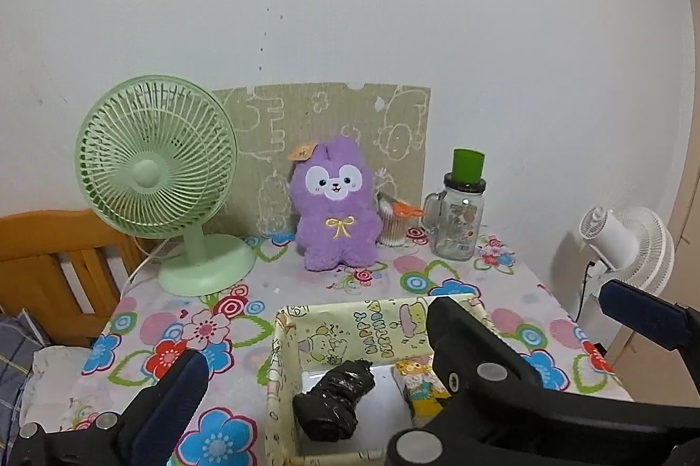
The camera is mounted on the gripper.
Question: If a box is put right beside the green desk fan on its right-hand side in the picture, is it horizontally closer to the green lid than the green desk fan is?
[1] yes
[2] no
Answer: [1] yes

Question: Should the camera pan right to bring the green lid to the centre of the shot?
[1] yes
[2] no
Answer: [1] yes

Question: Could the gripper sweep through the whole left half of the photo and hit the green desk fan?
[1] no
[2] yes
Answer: [2] yes

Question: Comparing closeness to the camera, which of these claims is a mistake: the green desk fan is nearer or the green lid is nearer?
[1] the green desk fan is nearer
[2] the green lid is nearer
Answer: [2] the green lid is nearer

